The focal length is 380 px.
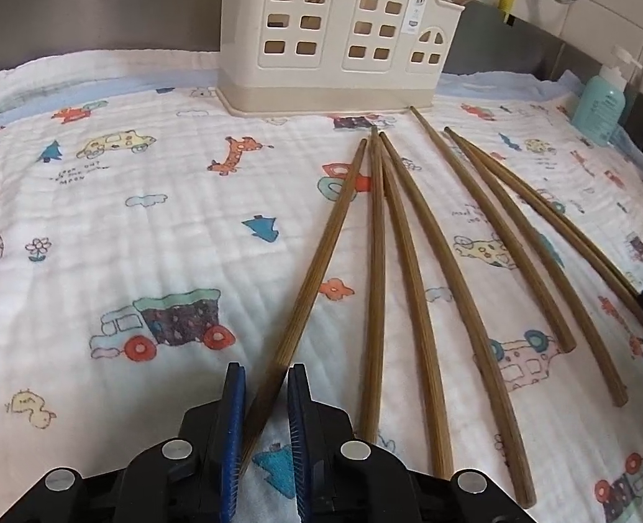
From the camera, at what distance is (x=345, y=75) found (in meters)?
0.259

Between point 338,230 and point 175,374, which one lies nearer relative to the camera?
point 175,374

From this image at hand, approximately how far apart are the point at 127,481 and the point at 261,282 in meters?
0.104

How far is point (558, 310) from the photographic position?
0.577 ft

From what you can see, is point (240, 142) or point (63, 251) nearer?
point (63, 251)

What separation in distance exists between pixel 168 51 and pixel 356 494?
359 mm

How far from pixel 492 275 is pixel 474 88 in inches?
13.59

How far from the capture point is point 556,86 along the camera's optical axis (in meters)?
0.517

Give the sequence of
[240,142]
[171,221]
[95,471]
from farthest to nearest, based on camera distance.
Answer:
[240,142] > [171,221] > [95,471]

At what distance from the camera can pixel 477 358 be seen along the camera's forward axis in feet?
0.490

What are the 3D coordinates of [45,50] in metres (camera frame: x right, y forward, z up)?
(-0.233, 0.234, 0.194)

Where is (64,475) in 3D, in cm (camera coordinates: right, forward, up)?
(-5.1, 5.6, -4.4)

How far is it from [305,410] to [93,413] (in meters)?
0.073

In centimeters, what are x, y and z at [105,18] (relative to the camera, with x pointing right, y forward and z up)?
(-17.7, 24.4, 21.7)

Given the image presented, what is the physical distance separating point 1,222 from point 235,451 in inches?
6.78

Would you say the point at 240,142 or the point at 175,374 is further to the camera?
the point at 240,142

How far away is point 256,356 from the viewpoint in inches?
5.20

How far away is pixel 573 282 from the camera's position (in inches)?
7.92

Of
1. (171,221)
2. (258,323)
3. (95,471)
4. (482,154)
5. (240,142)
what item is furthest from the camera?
(482,154)

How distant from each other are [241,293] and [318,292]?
3.1 cm

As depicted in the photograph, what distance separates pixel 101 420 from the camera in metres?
0.102

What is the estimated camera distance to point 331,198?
0.203 m

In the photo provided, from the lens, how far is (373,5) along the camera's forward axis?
0.221 m
